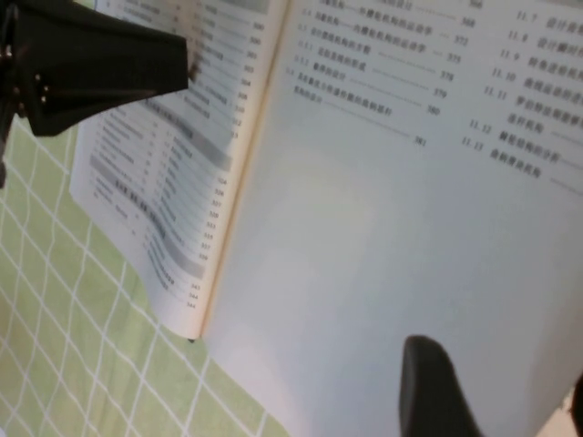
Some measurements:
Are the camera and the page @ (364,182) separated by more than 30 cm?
No
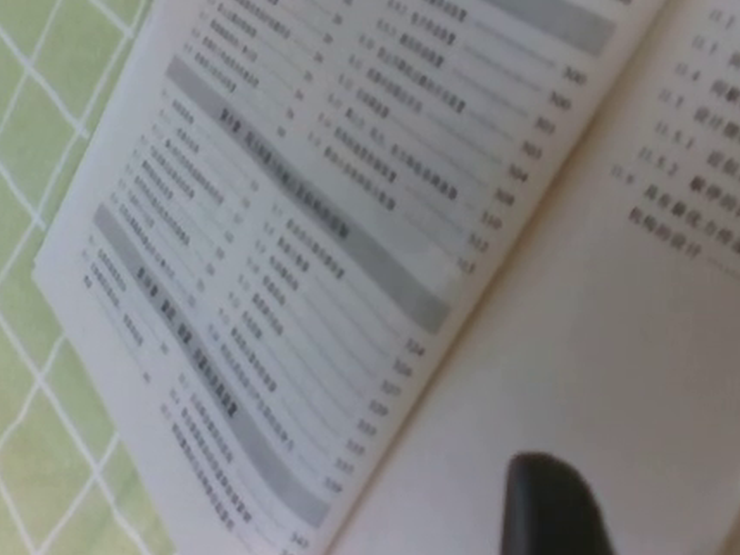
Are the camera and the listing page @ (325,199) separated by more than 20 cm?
Yes
